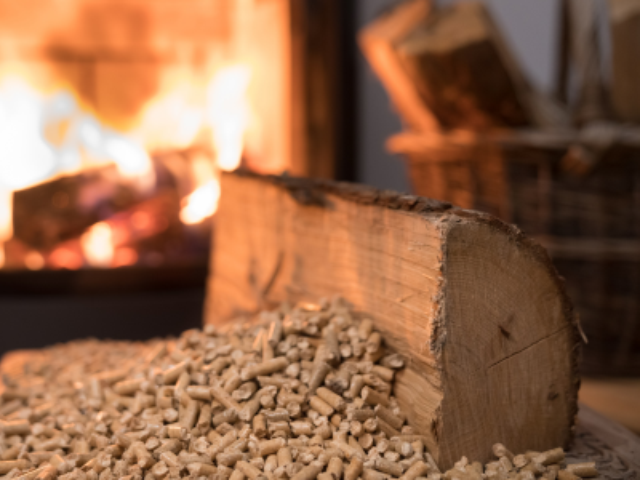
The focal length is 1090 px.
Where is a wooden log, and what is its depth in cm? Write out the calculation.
Pixel: (413, 300)
Edge pixels: (221, 191), (576, 392)
Size in pixels = sqrt((576 - 221)^2 + (392 - 191)^2) = 408 px
Physical size ≈ 17.0 cm
Distance from the camera = focal length * physical size / size in pixels = 1090 * 17.0 / 408 = 45.4 cm
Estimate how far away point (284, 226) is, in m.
0.541
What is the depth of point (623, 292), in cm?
56.4
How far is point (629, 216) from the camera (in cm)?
56.0
